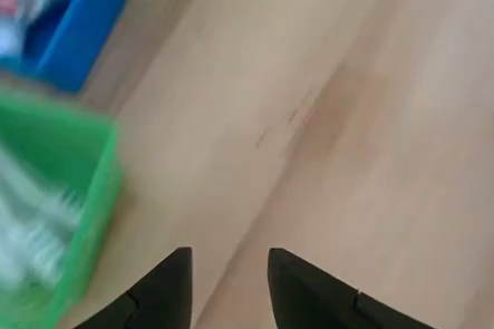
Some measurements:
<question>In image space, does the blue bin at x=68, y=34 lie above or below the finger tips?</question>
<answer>Above.</answer>
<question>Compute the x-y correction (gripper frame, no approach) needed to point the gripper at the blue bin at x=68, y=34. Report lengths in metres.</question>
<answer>Left 0.083 m, up 0.076 m.</answer>
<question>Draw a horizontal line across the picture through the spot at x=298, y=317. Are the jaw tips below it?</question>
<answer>No.</answer>
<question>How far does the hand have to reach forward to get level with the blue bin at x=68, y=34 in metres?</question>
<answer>0.123 m.</answer>
